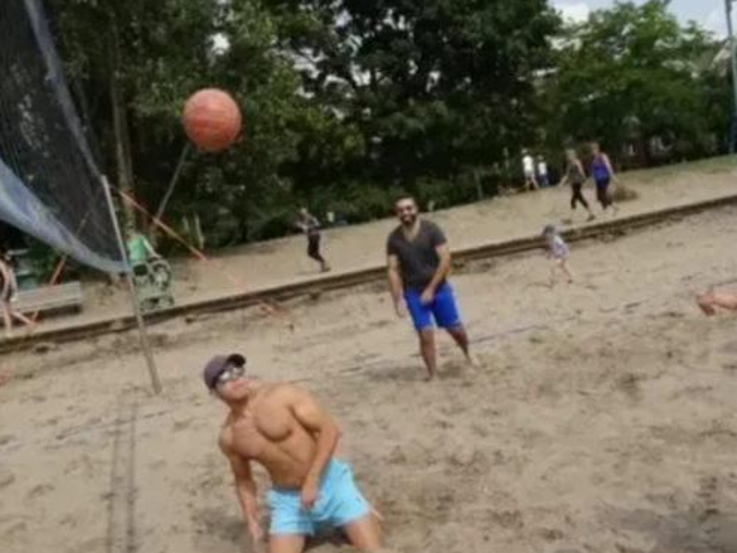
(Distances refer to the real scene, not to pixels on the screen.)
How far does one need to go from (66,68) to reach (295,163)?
10510mm

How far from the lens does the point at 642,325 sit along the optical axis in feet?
27.5

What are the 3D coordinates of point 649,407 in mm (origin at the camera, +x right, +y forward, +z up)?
(1657, 5916, -772)

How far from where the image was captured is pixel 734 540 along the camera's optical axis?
12.7 feet

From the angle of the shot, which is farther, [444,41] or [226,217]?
[444,41]

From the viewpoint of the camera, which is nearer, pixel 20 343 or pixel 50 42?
pixel 50 42

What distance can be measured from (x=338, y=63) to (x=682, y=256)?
49.2ft

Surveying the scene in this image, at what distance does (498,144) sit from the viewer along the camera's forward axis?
26.6 m

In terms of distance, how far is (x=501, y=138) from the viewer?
87.0 ft

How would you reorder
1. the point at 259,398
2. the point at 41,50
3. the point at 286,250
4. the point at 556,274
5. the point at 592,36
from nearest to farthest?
the point at 259,398
the point at 41,50
the point at 556,274
the point at 286,250
the point at 592,36

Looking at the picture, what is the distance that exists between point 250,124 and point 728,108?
1032 inches

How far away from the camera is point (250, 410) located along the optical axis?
4323mm

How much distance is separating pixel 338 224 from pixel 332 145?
6.49ft

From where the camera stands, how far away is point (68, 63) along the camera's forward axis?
14972 mm

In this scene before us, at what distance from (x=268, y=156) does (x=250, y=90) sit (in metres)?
1.20

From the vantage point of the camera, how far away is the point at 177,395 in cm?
889

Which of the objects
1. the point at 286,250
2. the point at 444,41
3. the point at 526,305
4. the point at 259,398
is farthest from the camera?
the point at 444,41

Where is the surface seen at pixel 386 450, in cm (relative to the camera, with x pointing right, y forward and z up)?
(11, 589, -103)

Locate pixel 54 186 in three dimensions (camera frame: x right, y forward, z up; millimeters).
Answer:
(-2180, 6848, 628)

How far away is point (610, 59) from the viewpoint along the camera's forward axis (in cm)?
3657

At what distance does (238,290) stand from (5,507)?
8.02 meters

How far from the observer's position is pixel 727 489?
441cm
